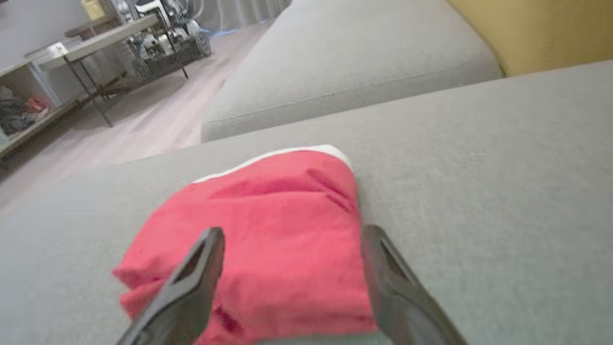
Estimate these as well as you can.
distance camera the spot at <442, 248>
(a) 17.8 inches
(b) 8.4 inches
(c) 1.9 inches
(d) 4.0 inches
(b)
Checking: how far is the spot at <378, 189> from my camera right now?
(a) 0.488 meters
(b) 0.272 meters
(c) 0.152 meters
(b)
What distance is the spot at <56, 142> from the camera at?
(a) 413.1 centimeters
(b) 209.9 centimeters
(b)
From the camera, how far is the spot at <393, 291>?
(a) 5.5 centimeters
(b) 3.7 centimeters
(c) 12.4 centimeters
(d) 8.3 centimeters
(d)
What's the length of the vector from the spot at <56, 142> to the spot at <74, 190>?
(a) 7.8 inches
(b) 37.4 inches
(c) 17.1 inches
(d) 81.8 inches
(d)
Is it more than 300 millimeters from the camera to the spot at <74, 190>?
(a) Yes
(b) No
(a)
